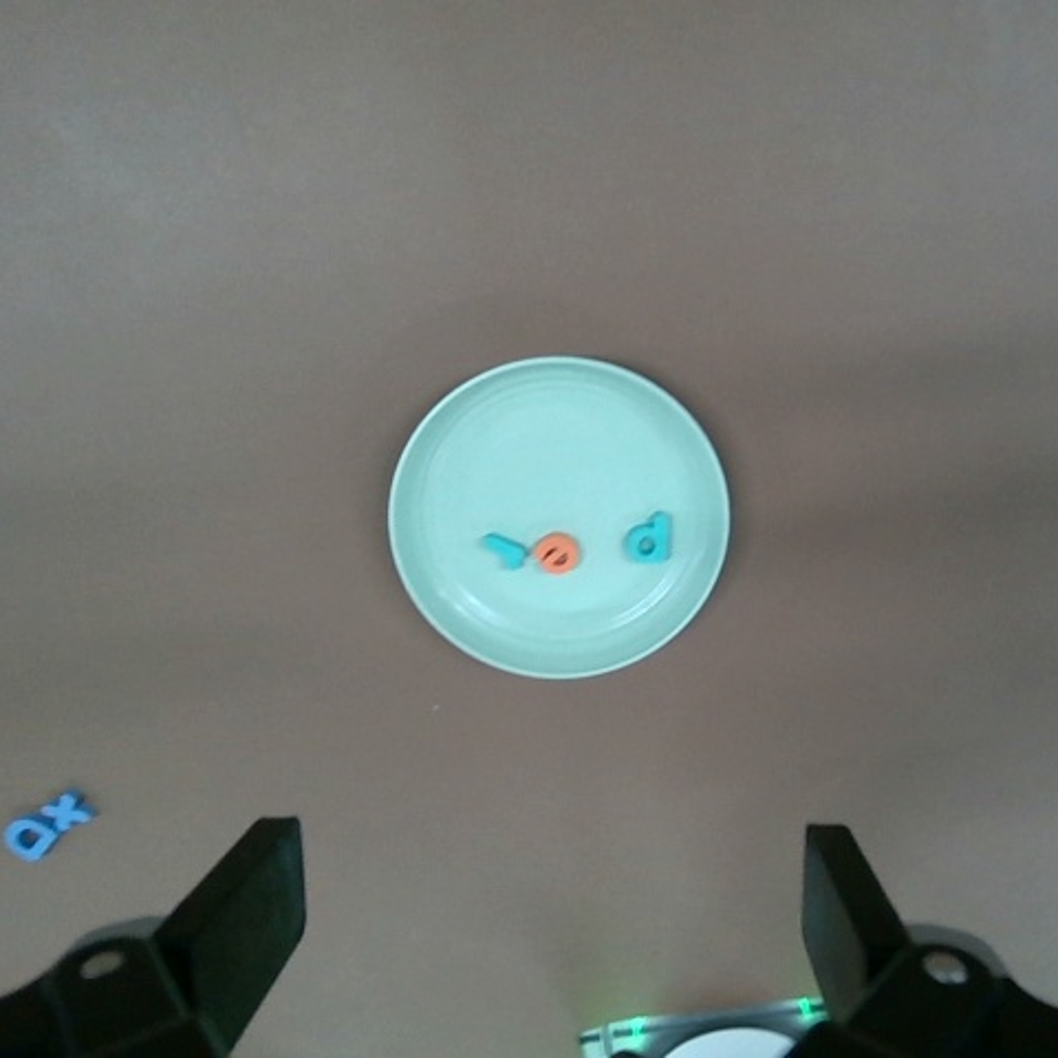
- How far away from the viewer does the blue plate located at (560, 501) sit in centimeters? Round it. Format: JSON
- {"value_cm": 52}
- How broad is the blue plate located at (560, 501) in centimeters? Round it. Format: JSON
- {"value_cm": 20}
